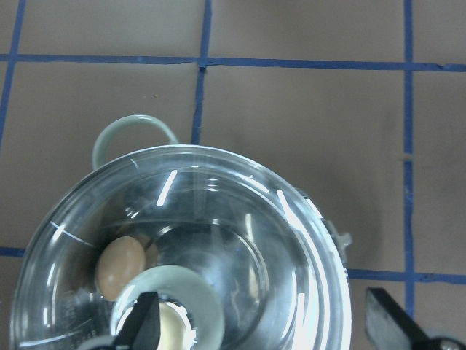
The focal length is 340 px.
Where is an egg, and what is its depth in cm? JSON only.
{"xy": [121, 262], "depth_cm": 30.4}
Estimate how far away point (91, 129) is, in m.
0.40
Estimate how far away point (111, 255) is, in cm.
30.2
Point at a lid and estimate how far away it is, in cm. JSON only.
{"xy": [207, 211], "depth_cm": 32.9}
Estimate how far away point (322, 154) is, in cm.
38.2
